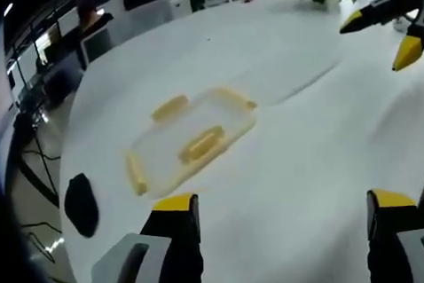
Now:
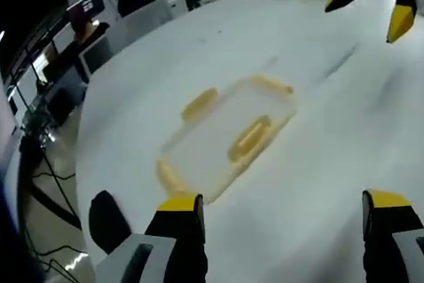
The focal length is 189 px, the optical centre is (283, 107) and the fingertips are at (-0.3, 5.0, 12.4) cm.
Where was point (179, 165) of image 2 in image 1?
[144, 161]
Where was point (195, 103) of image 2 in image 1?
[165, 107]
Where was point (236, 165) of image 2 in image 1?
[188, 167]
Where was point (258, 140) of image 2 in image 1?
[210, 147]
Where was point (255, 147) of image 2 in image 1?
[208, 153]
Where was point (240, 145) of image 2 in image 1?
[191, 151]
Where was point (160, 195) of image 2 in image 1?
[125, 184]
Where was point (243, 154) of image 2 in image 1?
[194, 158]
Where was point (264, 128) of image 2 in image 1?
[216, 137]
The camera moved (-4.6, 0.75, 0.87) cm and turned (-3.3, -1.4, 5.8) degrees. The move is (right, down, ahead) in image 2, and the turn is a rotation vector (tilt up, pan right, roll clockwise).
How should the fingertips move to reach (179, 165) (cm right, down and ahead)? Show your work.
In image 1: (144, 161)
Lens distortion: too large to triangulate
Depth by eye ≈ 19.3 cm
Right of the camera ≈ -12.4 cm
Down from the camera ≈ 7.0 cm
Offset = (right, down, depth) - fingertips = (-12.4, 7.0, 19.3) - (-0.3, 5.0, 12.4) = (-12.1, 2.0, 6.9) cm
Between the fingers? no
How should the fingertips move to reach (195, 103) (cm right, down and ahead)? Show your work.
In image 1: (165, 107)
Lens distortion: too large to triangulate
Depth by eye ≈ 22.2 cm
Right of the camera ≈ -11.2 cm
Down from the camera ≈ -0.5 cm
Offset = (right, down, depth) - fingertips = (-11.2, -0.5, 22.2) - (-0.3, 5.0, 12.4) = (-10.9, -5.5, 9.8) cm
Between the fingers? no
